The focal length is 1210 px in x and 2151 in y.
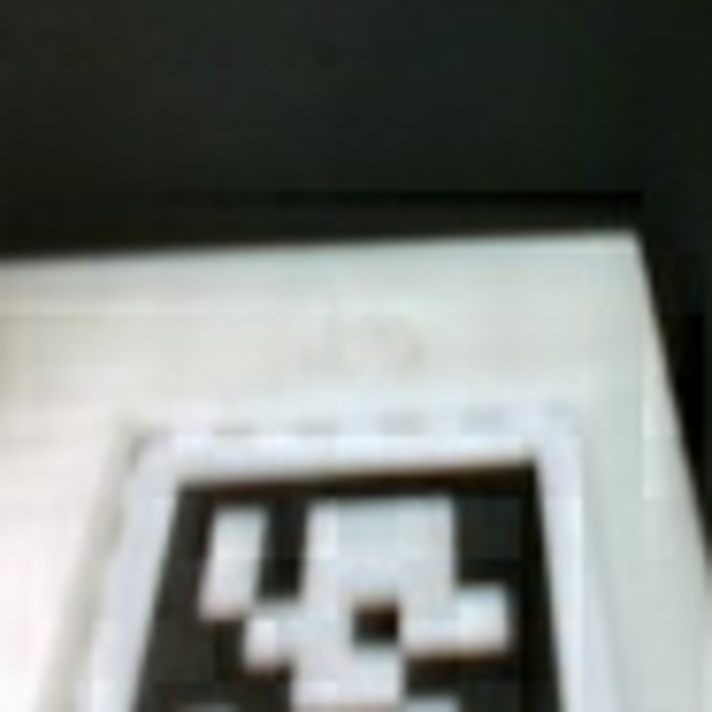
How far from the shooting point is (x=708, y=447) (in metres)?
0.088

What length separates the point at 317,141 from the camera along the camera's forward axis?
84 mm

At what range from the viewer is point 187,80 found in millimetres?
84

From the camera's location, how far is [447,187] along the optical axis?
3.32 inches

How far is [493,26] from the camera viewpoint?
0.082 meters

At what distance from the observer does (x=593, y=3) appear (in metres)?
0.081

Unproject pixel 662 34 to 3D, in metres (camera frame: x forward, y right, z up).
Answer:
(0.081, 0.021, 0.012)

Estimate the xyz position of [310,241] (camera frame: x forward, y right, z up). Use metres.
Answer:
(0.086, -0.003, 0.005)

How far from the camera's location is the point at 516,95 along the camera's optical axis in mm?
83

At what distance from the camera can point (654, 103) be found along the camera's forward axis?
82 mm

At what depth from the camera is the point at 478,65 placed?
0.082 meters
